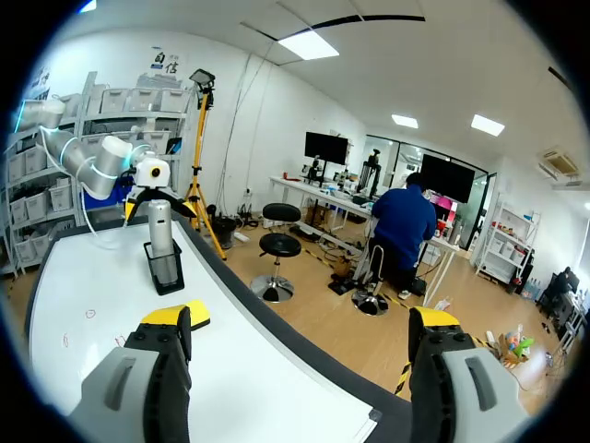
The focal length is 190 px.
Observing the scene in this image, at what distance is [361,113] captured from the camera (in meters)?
4.204

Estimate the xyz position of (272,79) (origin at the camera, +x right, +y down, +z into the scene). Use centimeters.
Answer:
(-45.2, -239.7, 251.5)

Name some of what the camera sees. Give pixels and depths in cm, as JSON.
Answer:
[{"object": "probe", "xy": [161, 226], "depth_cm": 30.6}]

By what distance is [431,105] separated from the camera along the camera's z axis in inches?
92.84

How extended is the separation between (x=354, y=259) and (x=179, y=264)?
2180 millimetres

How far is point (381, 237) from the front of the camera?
1380 millimetres

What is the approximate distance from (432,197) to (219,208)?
2827 mm

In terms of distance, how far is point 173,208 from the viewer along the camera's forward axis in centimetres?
38.2

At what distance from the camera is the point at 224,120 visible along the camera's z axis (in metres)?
2.286

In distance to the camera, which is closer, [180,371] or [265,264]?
[180,371]

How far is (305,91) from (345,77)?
87.8cm

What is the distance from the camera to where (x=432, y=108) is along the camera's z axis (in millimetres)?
2437

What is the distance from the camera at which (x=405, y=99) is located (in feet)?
8.540

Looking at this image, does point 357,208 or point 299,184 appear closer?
point 357,208

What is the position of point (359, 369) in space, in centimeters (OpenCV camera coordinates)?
(38.1, 92.3, 96.0)

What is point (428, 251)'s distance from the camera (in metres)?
2.686

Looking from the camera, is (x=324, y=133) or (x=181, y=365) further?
(x=324, y=133)

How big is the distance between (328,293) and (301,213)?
2.307 metres
